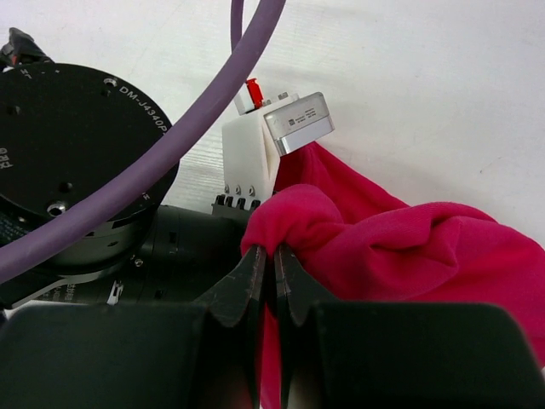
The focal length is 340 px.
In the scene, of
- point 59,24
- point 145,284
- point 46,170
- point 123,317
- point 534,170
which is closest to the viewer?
point 123,317

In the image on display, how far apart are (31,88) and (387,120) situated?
0.798ft

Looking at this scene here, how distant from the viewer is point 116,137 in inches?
3.70

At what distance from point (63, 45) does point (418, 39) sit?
1.001 ft

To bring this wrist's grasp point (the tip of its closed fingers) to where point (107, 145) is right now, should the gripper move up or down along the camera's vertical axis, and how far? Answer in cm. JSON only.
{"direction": "up", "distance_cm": 3.7}

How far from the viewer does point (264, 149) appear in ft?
0.544

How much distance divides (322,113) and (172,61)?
0.573 ft

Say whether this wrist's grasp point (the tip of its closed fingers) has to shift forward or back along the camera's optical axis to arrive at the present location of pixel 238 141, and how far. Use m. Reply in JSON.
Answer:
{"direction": "forward", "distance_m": 0.032}

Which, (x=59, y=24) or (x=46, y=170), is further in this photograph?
(x=59, y=24)

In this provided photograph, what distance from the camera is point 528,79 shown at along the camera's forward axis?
26.3 cm

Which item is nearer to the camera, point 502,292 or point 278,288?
point 278,288

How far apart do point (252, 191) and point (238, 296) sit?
0.099 metres

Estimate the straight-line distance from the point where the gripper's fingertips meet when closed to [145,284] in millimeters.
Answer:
59

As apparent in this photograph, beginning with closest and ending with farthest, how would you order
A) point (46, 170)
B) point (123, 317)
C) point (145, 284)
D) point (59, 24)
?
point (123, 317) → point (46, 170) → point (145, 284) → point (59, 24)

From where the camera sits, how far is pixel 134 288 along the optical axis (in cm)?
15.1

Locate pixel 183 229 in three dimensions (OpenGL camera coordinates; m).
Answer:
(-0.042, -0.013, -0.165)

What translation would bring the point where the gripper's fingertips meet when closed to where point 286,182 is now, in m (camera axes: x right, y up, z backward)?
(0.012, 0.035, -0.089)

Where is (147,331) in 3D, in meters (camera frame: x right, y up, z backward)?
(-0.012, -0.012, -0.032)

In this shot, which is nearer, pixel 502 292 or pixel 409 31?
pixel 502 292

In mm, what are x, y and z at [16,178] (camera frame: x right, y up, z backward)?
(-60, 6, -78)

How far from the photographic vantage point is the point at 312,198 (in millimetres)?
151

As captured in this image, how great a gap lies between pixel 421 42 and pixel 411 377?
0.305m

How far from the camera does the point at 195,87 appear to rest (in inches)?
11.09

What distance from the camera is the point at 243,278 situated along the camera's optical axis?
0.098m

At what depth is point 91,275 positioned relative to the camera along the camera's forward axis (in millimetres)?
125

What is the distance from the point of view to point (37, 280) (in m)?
0.113
